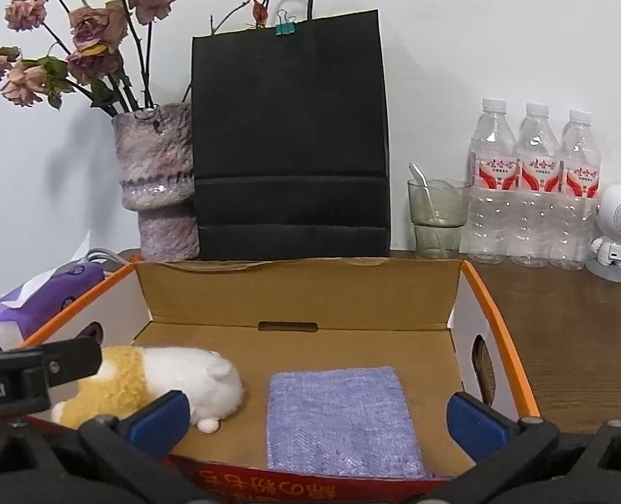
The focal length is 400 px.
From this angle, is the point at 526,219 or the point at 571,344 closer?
the point at 571,344

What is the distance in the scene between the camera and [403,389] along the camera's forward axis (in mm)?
277

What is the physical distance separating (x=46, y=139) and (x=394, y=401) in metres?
0.86

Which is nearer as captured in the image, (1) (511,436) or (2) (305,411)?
(1) (511,436)

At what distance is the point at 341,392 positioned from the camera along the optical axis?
26.7 cm

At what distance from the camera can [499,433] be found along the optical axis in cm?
8.9

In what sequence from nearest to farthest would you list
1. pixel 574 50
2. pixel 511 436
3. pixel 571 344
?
1. pixel 511 436
2. pixel 571 344
3. pixel 574 50

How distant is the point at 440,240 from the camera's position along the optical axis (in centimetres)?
50.9

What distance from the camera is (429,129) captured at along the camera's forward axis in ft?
1.72

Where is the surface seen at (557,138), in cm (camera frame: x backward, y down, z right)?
(-46.6, -17.4, 34.7)

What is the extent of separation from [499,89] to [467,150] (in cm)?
10.6

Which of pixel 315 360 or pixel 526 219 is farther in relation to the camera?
pixel 526 219

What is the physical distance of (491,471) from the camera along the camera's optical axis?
6.1 centimetres

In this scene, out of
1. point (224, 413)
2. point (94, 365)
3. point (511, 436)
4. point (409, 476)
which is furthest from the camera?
point (224, 413)

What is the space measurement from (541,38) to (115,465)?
623 millimetres

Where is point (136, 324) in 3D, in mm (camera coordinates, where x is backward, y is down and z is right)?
(-372, 70, -180)

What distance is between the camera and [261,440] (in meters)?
0.24

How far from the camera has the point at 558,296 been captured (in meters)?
0.41

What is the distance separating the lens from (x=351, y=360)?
31.7 cm

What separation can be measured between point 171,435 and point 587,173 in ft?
1.80

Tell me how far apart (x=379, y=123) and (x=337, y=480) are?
383mm

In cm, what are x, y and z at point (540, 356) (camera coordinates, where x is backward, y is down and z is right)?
(-30.0, 8.8, 20.6)

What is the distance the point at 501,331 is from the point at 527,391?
0.190ft
